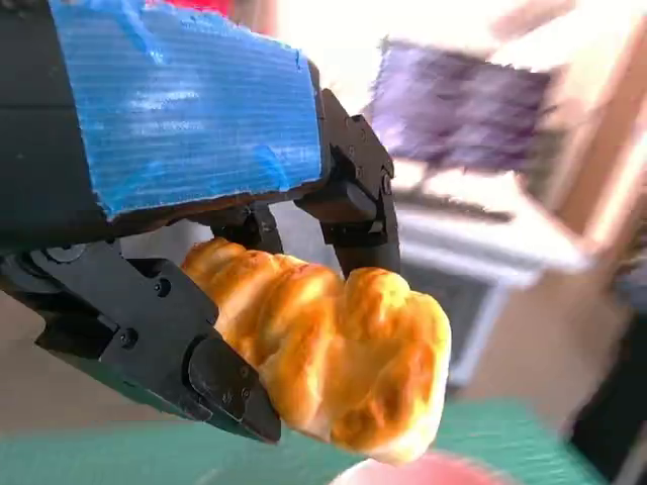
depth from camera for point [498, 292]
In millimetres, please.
1234 millimetres
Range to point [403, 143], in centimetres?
123.9 centimetres
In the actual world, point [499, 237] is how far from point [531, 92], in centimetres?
45.4 centimetres
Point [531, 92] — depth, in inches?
44.5 inches
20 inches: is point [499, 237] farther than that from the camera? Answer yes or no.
yes
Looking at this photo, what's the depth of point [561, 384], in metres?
1.680 metres
